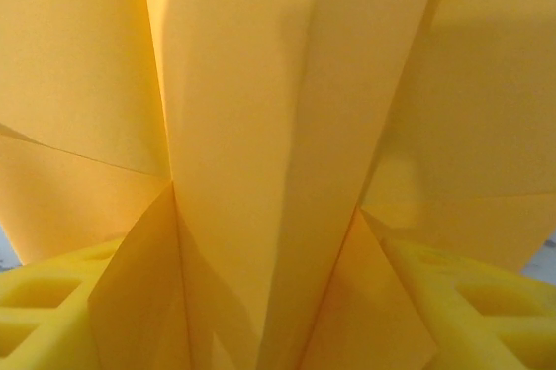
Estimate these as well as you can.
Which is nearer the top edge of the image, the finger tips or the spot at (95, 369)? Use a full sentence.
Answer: The finger tips are nearer the top of the image than the spot at (95, 369).
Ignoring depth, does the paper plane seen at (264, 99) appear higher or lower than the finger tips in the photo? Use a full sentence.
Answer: In the photo, the paper plane seen at (264, 99) appears higher than the finger tips.
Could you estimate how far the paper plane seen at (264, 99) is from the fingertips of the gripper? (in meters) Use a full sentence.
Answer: The distance separating the paper plane seen at (264, 99) from the fingertips is 0.042 meters.
